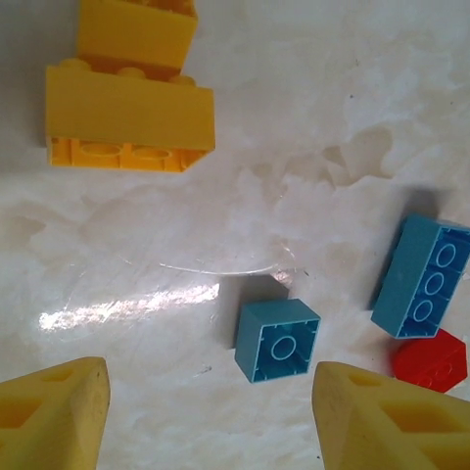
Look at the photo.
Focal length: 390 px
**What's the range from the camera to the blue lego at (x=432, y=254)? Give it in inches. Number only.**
7.7

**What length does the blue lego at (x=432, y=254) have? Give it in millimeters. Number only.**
65

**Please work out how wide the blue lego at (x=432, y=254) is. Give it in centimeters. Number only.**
3.7

